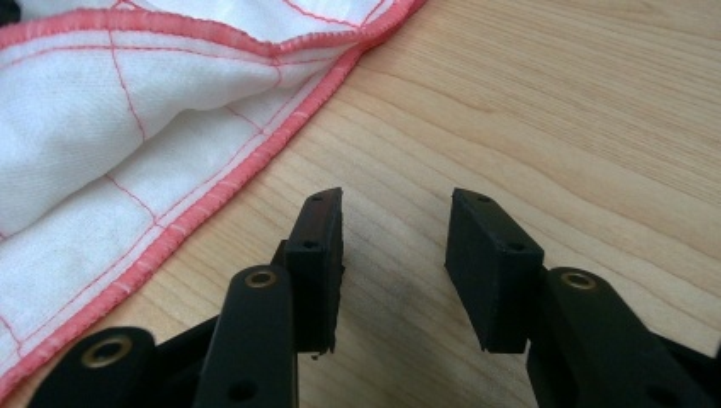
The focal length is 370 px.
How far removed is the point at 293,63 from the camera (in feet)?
0.431

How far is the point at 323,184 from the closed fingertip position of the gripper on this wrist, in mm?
27

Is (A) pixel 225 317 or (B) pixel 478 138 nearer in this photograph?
(A) pixel 225 317

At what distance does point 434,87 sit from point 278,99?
6.1cm

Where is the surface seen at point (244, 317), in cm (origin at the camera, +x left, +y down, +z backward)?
(1.9, 1.8, -5.9)

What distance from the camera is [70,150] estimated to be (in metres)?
0.113

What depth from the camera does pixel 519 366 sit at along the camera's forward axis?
0.095 m

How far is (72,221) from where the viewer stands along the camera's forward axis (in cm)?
11.7

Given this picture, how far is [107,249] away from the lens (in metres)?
0.111

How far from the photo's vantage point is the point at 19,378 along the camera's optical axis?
94 millimetres

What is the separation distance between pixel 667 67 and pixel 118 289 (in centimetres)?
21.2

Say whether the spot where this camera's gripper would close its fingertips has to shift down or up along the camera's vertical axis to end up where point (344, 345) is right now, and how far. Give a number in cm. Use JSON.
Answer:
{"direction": "down", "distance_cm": 3.2}

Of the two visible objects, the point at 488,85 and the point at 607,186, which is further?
the point at 488,85

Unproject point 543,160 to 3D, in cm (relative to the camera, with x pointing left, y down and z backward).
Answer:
(-6.3, -1.5, -12.6)

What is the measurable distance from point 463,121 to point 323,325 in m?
0.094

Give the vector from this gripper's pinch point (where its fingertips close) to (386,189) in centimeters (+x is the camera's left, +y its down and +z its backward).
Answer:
(0.0, -1.1, -1.0)

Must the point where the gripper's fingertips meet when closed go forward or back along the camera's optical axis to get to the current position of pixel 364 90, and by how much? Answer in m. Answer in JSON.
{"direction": "forward", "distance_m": 0.032}

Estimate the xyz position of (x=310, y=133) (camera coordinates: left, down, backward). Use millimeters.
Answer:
(18, -26, -135)

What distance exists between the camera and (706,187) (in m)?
0.119

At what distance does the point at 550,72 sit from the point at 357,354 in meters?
0.130

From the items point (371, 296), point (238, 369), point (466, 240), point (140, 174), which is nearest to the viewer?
point (238, 369)

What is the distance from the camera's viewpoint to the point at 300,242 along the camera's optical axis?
72 mm

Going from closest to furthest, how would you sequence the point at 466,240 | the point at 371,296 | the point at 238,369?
the point at 238,369, the point at 466,240, the point at 371,296

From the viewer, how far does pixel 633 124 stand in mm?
133

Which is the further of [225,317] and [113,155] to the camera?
[113,155]

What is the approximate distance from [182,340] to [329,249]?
0.101 feet

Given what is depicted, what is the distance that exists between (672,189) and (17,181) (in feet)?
0.671
